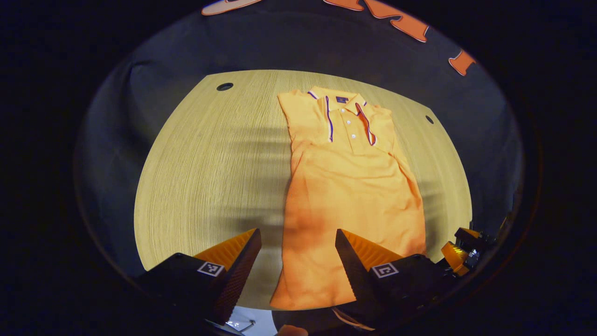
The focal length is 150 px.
Operator: Is the surface at (380,126) further away from the camera than the surface at (280,71)? Reply YES or NO.
Robot: NO
Operator: Figure out the depth difference between the surface at (224,228) and the closer surface at (370,250)
Robot: about 113 mm
Operator: What is the direct line distance between the surface at (280,71) and the surface at (209,225)?
Robot: about 576 mm
Operator: How much farther than the surface at (205,192) is the surface at (366,99) from the camera?
Robot: about 180 mm
Operator: Tell me the distance from the camera to the surface at (209,225).
Robot: about 206 mm
Operator: Tell me the distance between the surface at (370,250) and the surface at (366,99).
Robot: about 499 mm
